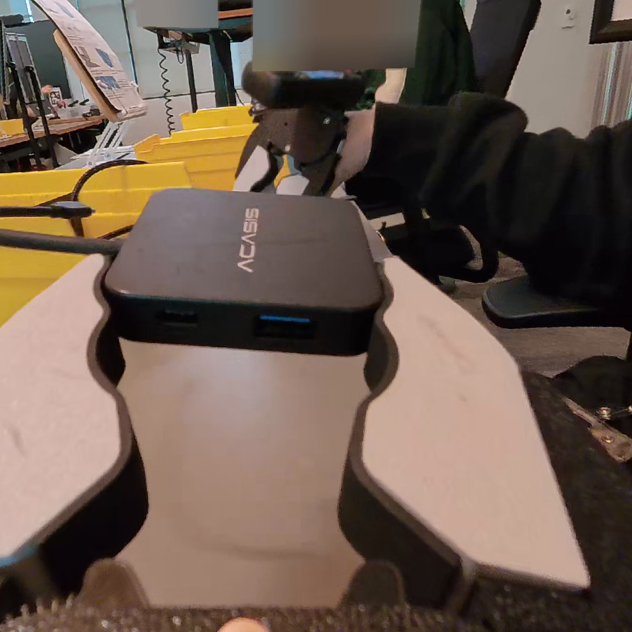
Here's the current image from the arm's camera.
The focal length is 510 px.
From the viewpoint, the spot at pixel (58, 180) is farther than the black switch at (241, 262) by approximately 42.6 cm.
The range from the camera to the spot at pixel (149, 334) is 11.0 cm.
The distance from the camera to the spot at pixel (163, 263) is 11.2 cm.
Measured in 3D, the distance from the black switch at (241, 262) to the spot at pixel (555, 21) is 445.1 cm.
From where the picture was taken, the spot at pixel (94, 81) is about 112.6 cm away.
